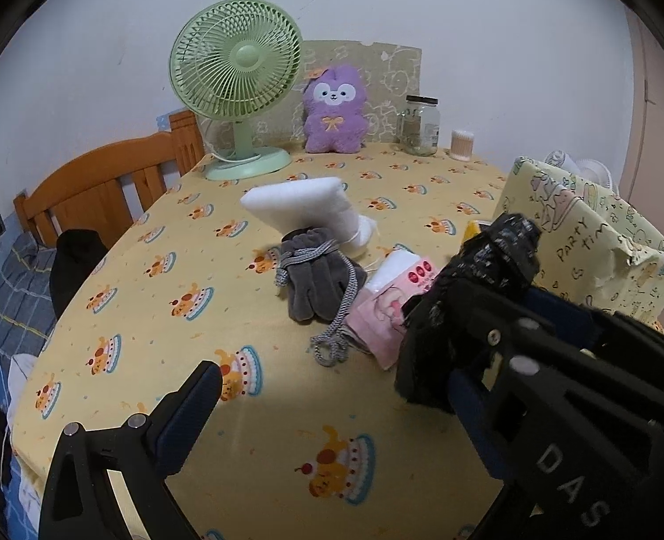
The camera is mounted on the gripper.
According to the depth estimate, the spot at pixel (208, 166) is 483mm from the camera.
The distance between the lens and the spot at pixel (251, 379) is 147mm.
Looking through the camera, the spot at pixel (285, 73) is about 363mm away.
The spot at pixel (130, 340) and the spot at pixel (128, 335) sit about 8mm from each other.
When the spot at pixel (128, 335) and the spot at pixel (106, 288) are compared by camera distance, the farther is the spot at pixel (106, 288).
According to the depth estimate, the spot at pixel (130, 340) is 165mm from the camera.
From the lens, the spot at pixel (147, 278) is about 228mm away.
